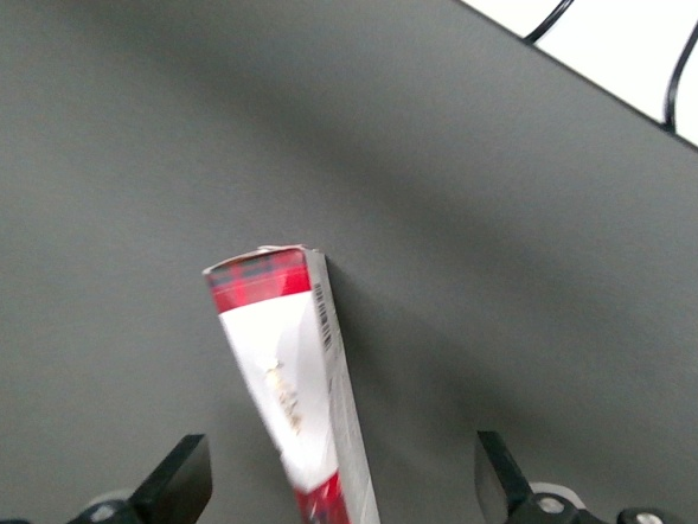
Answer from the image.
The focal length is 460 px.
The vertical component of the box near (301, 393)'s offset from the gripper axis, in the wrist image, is 0.013 m up.
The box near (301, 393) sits 0.170 m from the camera.
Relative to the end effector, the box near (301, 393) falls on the left.
